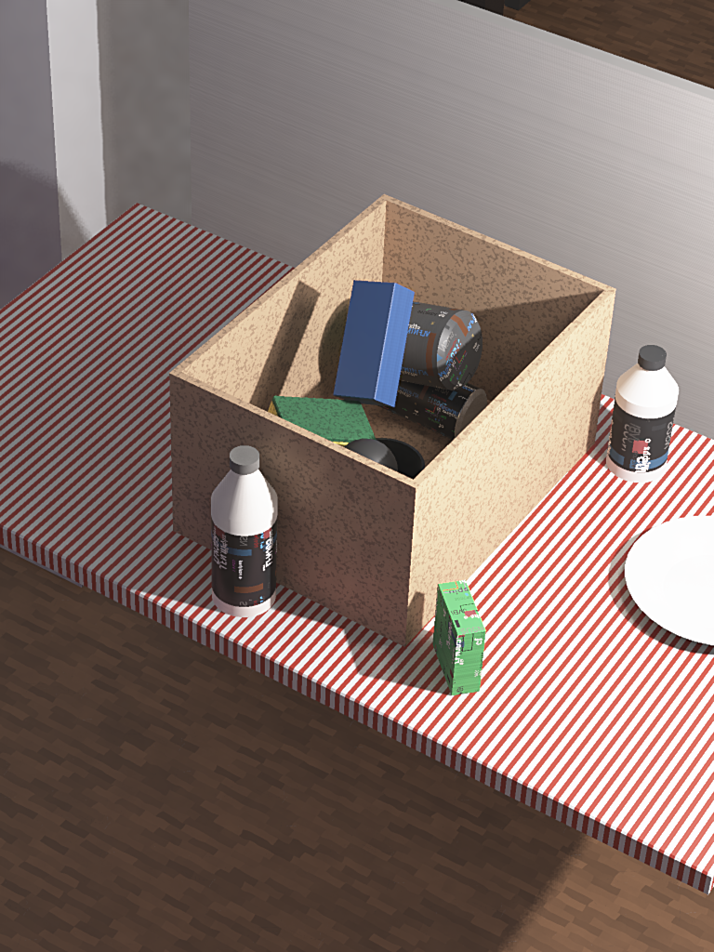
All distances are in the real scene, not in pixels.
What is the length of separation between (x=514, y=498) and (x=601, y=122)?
0.478 meters

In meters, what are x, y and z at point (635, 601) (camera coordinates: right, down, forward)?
(0.291, 0.131, 2.414)

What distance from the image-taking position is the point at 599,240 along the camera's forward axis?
9.041 feet

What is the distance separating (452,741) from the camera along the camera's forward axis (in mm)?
2287

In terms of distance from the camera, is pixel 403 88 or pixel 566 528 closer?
pixel 566 528

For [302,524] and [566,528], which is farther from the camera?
[566,528]

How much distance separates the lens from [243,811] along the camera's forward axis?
11.019ft

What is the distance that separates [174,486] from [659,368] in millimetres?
541

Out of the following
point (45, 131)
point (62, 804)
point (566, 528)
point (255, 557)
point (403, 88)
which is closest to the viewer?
point (255, 557)

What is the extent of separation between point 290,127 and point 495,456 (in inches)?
28.63

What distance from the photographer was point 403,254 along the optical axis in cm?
263.3

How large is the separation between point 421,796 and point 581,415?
1003 mm

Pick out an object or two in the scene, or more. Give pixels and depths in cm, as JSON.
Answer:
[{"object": "box", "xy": [374, 342], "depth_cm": 241.9}]

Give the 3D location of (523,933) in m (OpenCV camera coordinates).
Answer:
(0.232, 0.638, 3.211)

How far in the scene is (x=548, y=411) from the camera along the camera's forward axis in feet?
8.093

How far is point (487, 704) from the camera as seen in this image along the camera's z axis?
2.326 m

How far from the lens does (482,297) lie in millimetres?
2599

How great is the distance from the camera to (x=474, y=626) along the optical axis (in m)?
2.284
